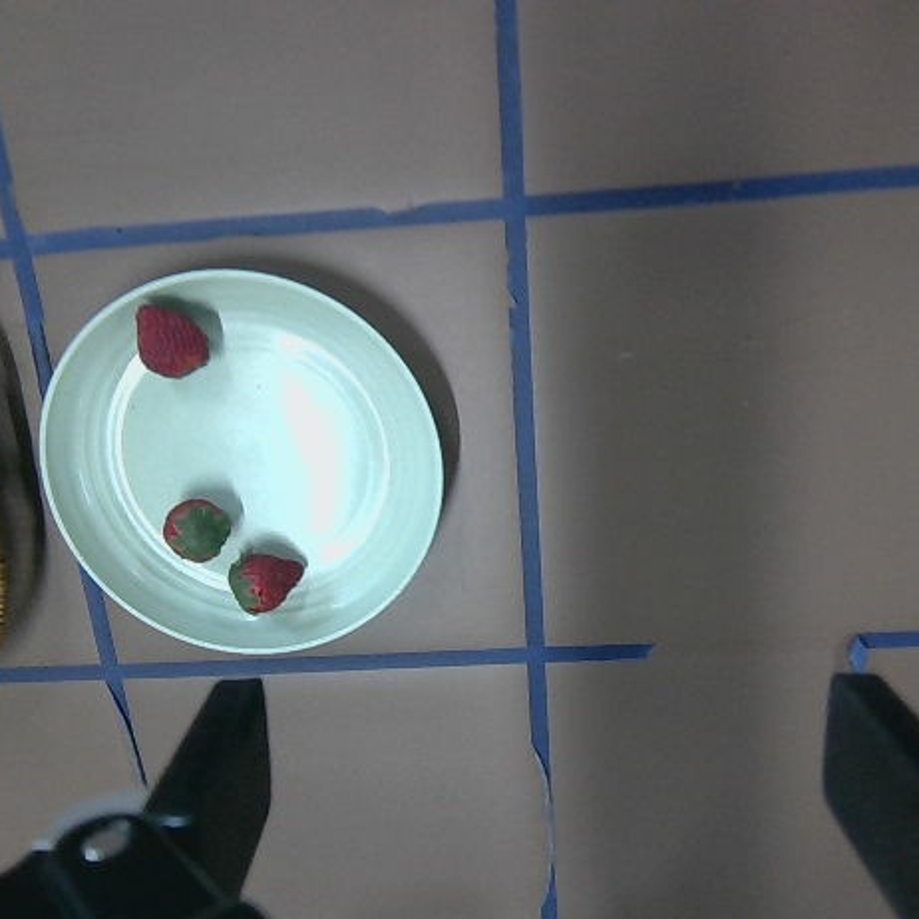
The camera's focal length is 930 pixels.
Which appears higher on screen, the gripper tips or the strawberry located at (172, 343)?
The strawberry located at (172, 343)
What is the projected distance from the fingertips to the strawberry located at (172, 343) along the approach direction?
Approximately 27.6 centimeters
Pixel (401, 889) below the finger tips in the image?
Yes
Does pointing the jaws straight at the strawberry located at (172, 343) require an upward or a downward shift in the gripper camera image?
Up
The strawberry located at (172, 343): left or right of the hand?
Left
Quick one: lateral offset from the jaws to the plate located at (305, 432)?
Left: 10.4 centimeters
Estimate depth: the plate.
Approximately 46.3 centimeters
